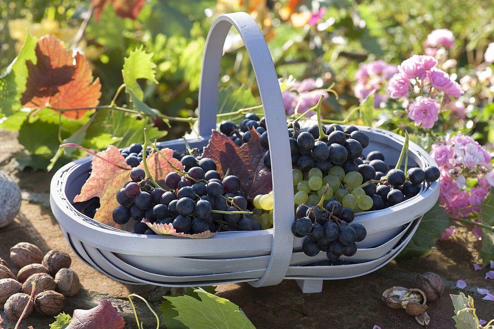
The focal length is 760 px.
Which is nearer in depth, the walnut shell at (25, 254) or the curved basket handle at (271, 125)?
The curved basket handle, by the look of it.
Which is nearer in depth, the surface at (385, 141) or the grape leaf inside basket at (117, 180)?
The grape leaf inside basket at (117, 180), by the look of it.
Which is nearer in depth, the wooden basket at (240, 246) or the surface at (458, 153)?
The wooden basket at (240, 246), by the look of it.
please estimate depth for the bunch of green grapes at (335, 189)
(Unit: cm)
The depth is 86.8 cm.
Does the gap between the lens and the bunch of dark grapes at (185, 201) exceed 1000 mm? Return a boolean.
false
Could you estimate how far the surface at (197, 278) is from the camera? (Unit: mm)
It's 824 mm away.
